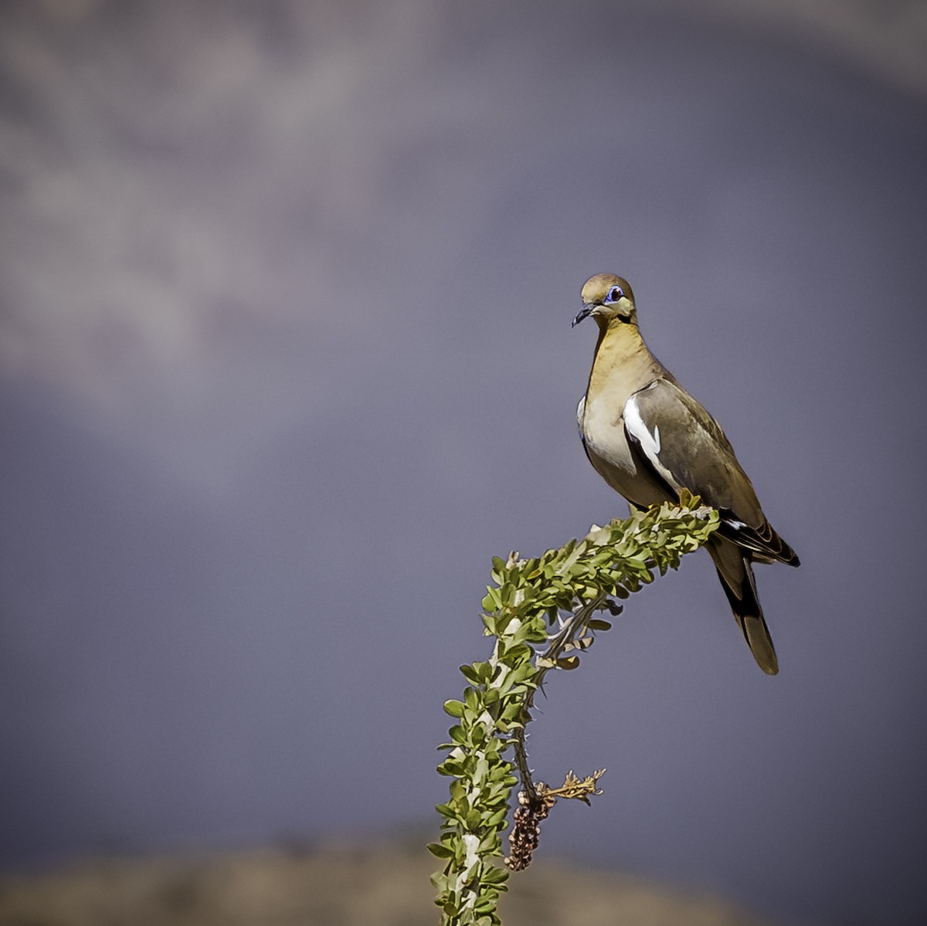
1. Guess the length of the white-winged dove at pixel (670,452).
26.5 centimeters
